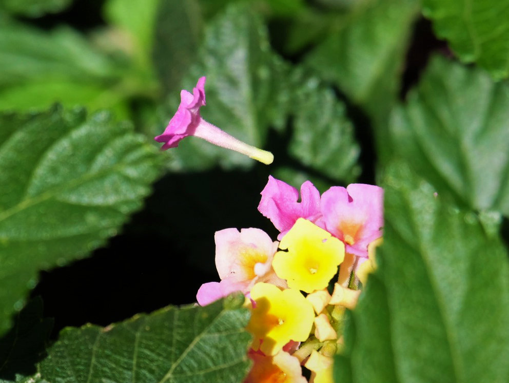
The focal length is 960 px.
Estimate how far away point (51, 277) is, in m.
0.130
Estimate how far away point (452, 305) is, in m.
0.086
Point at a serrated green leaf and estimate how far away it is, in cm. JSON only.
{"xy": [235, 88], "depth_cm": 14.4}
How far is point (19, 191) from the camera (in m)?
0.116
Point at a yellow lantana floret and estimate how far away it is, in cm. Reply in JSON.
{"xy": [308, 256], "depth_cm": 9.4}
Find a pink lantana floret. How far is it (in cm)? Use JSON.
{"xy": [203, 128], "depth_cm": 10.7}
